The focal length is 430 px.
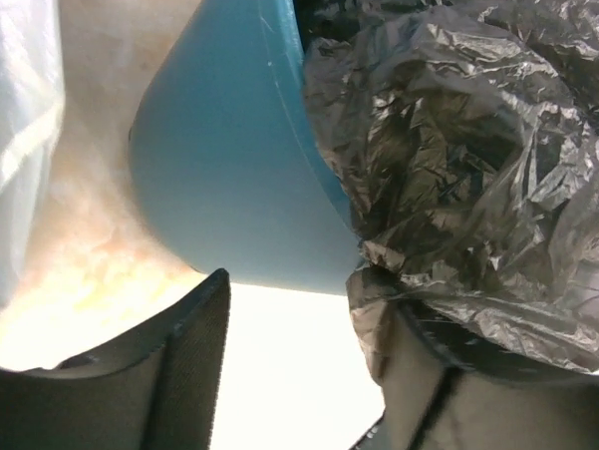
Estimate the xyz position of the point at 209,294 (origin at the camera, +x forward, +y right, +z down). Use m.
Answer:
(0.118, -0.025, 0.019)

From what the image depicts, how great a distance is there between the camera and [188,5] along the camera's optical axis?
414 mm

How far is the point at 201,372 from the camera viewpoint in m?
0.108

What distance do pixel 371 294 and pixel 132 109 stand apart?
313mm

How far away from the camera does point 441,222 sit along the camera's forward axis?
0.406 feet

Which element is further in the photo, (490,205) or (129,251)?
(129,251)

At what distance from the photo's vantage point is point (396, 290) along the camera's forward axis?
4.97 inches

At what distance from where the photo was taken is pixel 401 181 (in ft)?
0.420

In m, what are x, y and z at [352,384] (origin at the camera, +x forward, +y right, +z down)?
(0.483, 0.059, 0.179)

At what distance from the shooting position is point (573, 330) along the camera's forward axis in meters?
0.125

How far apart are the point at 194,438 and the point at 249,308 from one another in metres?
0.317

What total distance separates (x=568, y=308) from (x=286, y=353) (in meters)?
0.341

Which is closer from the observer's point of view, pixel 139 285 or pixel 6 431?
pixel 6 431

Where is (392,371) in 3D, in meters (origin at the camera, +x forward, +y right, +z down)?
(0.113, 0.024, 0.039)

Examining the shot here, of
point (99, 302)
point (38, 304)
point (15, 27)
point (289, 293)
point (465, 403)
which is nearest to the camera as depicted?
point (465, 403)

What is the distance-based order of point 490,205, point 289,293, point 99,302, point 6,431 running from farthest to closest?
point 289,293 → point 99,302 → point 490,205 → point 6,431

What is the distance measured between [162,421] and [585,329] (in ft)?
0.391

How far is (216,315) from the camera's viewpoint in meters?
0.126

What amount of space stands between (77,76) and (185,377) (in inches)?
13.13

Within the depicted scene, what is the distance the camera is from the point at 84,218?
1.106 ft

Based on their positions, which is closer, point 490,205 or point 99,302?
point 490,205

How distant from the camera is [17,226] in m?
0.220

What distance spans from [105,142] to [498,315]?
329mm
